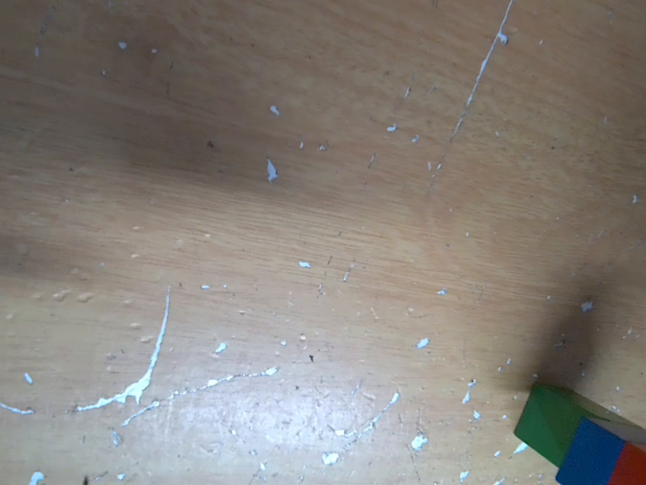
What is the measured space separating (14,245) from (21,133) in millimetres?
36

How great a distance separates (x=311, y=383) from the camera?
7.12 inches

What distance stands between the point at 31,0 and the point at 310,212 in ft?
0.374

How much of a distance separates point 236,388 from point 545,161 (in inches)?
6.92

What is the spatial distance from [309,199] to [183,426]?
10.6 centimetres

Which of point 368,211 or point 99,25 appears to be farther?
point 368,211

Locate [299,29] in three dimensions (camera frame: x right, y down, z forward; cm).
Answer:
(-1.0, -7.3, 15.6)

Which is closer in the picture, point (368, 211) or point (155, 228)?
point (155, 228)

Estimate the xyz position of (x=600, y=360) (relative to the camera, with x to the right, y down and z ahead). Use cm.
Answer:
(16.0, 6.6, 24.8)

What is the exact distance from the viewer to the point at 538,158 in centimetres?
20.7

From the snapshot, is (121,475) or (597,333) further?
(597,333)

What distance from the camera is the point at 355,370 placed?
18.9 centimetres

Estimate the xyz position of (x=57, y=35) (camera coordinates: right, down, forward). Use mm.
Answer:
(-86, -62, 127)

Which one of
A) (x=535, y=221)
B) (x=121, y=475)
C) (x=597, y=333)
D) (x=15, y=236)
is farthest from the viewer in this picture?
(x=597, y=333)

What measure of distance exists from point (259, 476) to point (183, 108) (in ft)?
0.506

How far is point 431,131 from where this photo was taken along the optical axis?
183 millimetres

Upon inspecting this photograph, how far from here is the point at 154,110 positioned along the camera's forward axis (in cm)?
14.1

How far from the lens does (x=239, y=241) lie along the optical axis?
0.159m

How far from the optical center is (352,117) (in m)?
0.169

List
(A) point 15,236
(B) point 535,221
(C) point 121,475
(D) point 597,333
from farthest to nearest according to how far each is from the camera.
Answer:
1. (D) point 597,333
2. (B) point 535,221
3. (C) point 121,475
4. (A) point 15,236

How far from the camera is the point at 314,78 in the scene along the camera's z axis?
161mm

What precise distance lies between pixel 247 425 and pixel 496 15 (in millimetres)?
196

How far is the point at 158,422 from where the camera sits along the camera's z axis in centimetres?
15.7
